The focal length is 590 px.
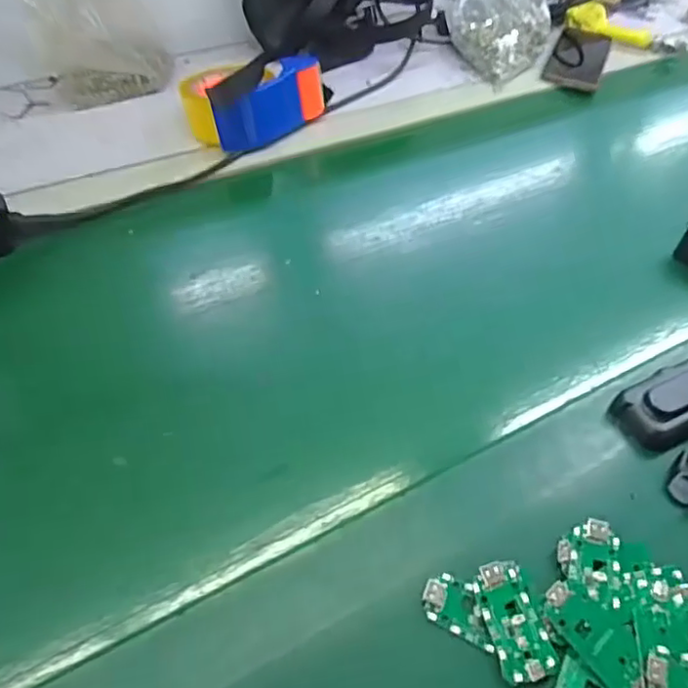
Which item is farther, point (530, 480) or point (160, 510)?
point (160, 510)

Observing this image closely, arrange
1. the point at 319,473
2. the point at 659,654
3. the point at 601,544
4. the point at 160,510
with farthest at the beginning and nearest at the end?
the point at 319,473, the point at 160,510, the point at 601,544, the point at 659,654

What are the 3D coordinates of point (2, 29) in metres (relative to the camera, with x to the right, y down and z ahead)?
(-0.412, -0.382, 0.732)

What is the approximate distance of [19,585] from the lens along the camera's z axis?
639 millimetres

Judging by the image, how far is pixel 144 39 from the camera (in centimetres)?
72.6

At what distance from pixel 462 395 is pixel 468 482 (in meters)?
0.69

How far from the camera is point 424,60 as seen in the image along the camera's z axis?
2.717 feet

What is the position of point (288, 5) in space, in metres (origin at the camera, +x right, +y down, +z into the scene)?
(-0.077, -0.480, 0.829)

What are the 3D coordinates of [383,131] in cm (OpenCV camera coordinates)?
(5.4, -29.0, 79.4)

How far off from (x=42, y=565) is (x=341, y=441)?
0.52m

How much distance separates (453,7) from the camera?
82.6cm

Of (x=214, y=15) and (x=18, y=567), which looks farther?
(x=214, y=15)

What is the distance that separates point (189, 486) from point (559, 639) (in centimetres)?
66.6

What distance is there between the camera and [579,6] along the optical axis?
0.90 meters

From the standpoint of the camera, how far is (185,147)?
681 millimetres

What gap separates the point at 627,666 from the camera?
0.34 metres

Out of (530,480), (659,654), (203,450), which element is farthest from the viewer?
(203,450)

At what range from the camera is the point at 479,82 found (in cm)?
78.5

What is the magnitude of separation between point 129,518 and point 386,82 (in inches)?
26.60

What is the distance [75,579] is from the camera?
70.4 centimetres

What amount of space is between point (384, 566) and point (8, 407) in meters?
0.51

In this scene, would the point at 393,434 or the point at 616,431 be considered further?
the point at 393,434

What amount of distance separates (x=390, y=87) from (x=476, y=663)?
0.70m
